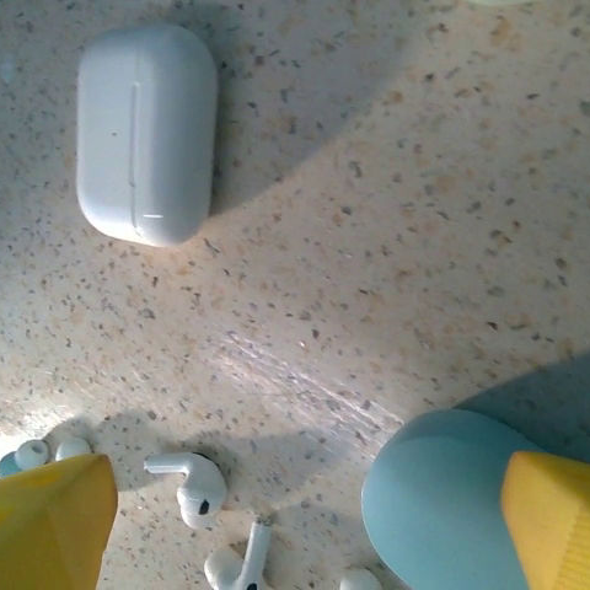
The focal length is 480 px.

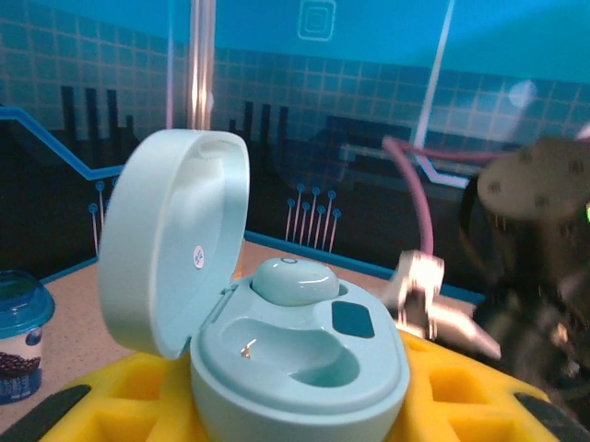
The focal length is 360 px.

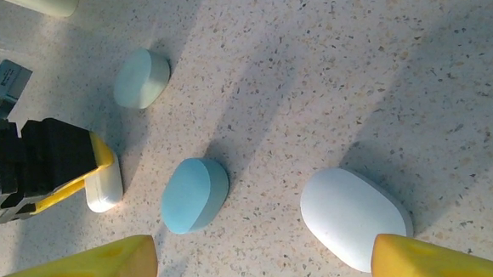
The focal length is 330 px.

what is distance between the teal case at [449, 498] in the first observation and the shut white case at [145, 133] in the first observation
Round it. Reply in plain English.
The distance is about 11 cm.
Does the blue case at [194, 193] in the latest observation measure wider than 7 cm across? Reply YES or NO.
NO.
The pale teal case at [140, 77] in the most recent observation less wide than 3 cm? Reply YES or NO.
NO.
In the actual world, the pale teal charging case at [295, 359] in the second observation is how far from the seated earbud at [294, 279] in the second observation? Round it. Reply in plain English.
Around 2 cm.
